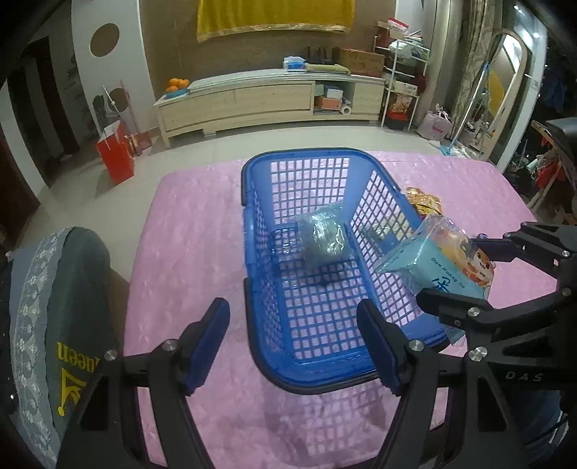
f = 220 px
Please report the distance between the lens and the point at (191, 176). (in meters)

0.459 meters.

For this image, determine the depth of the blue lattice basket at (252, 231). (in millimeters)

201 millimeters.

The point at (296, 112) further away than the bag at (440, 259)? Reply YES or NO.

YES.

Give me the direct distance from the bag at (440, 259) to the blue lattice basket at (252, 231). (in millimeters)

158 millimeters.

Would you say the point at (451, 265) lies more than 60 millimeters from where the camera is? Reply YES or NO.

YES.

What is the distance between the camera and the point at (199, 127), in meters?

1.368 meters.

